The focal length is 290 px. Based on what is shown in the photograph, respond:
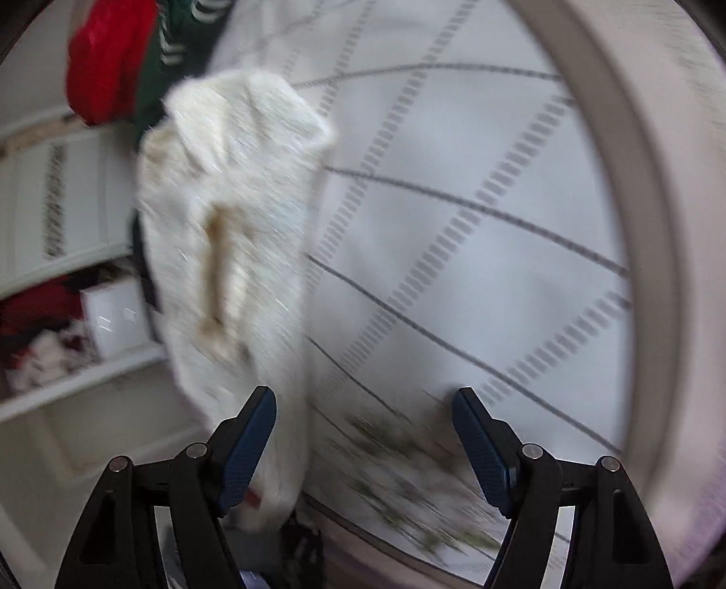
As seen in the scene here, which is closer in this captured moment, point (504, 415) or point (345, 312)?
point (504, 415)

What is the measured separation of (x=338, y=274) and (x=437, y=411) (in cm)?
7.4

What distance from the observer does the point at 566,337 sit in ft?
0.243

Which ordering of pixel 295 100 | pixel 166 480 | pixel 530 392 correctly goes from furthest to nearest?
pixel 295 100 → pixel 530 392 → pixel 166 480

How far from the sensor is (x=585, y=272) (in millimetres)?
67

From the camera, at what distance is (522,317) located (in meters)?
0.083

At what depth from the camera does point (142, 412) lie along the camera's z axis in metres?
2.167

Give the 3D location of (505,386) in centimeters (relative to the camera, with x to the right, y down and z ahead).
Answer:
(5.0, 3.2, 9.2)

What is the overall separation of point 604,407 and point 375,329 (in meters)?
0.097

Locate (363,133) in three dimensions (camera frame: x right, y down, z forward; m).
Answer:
(0.000, -0.065, 0.107)

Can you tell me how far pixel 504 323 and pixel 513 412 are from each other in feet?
0.113

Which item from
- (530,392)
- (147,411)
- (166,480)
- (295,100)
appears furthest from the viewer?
(147,411)

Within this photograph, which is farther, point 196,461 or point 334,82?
point 334,82

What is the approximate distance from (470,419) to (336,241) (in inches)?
3.57

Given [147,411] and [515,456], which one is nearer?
[515,456]

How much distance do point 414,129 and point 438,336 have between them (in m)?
0.077

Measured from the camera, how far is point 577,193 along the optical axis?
63mm

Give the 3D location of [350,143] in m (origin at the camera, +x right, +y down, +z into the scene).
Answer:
(-0.006, -0.064, 0.113)

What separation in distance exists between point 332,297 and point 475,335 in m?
0.069

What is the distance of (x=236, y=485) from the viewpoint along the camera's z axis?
0.065 m

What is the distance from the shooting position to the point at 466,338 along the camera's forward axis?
0.099 m

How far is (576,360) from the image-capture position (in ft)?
0.239

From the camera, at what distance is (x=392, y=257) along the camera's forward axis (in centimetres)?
11.3
